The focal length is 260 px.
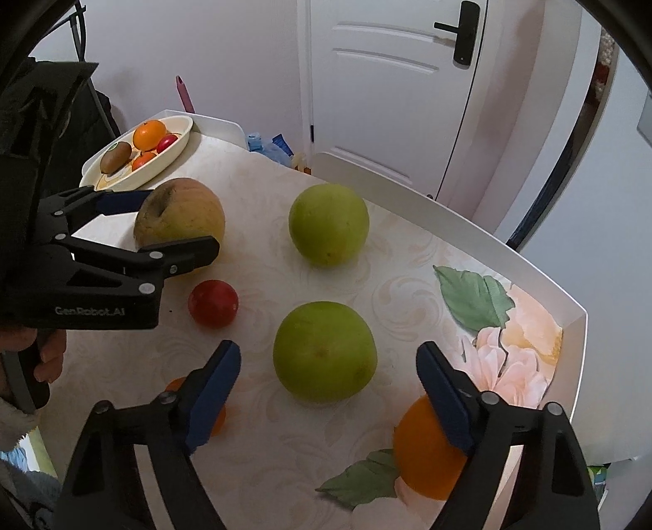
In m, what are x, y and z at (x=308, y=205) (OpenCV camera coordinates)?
(-0.011, -0.036, 0.153)

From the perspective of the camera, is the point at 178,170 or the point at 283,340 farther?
the point at 178,170

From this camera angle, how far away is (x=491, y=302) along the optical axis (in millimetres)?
155

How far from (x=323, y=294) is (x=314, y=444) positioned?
3.70 inches

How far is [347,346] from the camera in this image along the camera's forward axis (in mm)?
103

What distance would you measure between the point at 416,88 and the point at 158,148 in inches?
36.93

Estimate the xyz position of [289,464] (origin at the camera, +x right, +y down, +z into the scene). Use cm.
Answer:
(-2.0, 10.6, 10.4)

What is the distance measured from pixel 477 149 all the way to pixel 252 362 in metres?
1.042

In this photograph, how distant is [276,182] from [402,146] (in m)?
0.989

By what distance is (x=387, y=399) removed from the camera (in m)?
0.127

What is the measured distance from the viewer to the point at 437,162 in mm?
963

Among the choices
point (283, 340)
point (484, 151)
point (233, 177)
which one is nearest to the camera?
point (283, 340)

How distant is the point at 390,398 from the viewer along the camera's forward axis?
12.7 cm

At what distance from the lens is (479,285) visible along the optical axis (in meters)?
0.162

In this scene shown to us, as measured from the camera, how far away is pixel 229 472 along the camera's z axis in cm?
9.9

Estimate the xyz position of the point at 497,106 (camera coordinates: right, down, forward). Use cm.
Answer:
(59.8, -56.7, 61.3)

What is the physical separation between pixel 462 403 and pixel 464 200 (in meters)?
1.138

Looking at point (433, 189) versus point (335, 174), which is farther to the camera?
point (433, 189)

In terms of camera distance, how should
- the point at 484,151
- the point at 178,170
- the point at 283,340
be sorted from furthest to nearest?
the point at 484,151, the point at 178,170, the point at 283,340

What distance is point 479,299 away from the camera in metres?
0.158

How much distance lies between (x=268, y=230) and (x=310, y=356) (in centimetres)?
12.5

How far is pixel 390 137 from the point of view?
40.43 inches

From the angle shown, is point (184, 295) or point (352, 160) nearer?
point (184, 295)
